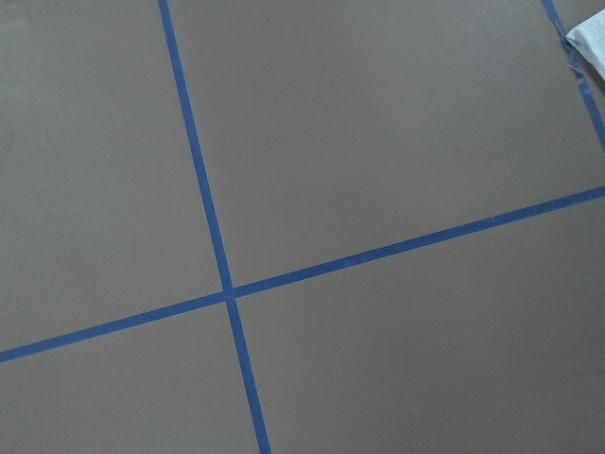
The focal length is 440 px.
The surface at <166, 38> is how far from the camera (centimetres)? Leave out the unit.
48.7
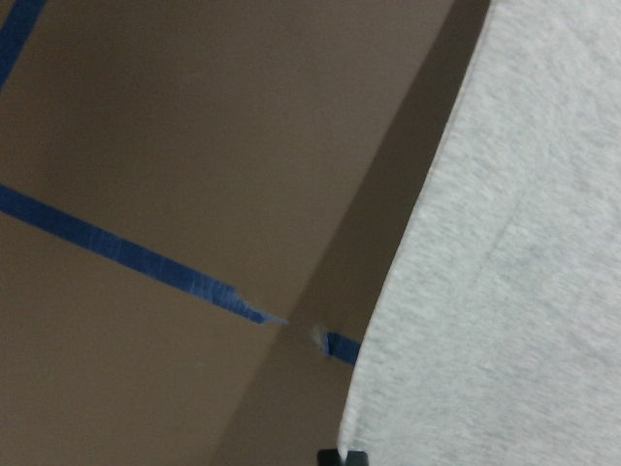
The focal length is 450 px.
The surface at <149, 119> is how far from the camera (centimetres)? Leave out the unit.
18.8
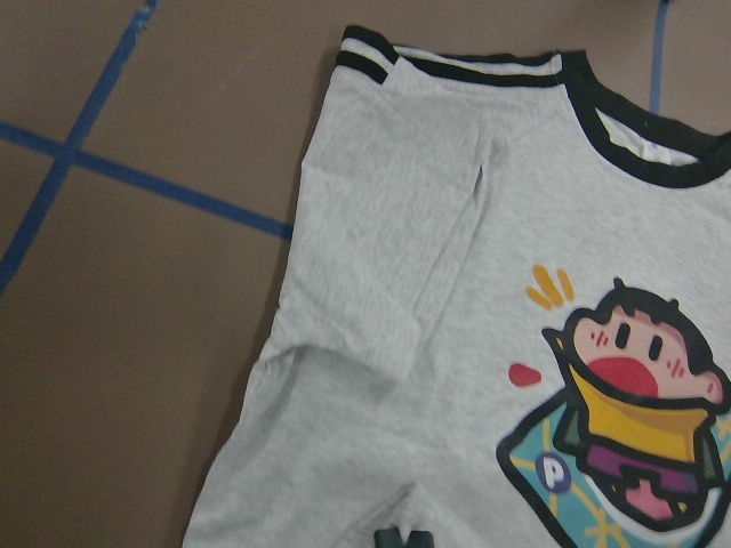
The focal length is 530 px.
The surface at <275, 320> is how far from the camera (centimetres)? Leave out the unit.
29.8
